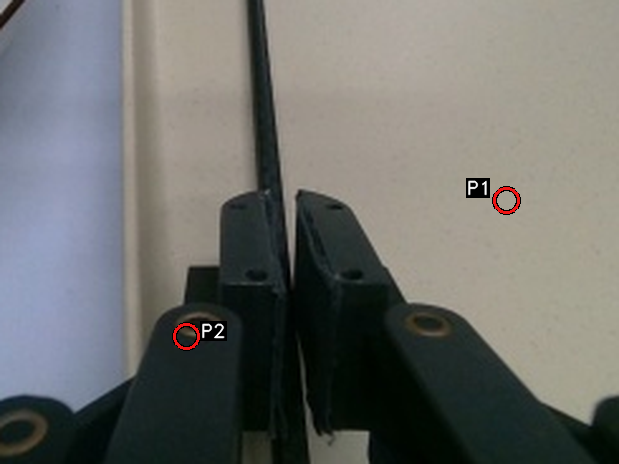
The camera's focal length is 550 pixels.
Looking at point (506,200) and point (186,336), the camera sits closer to point (186,336).
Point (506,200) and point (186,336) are 3.9 inches apart.
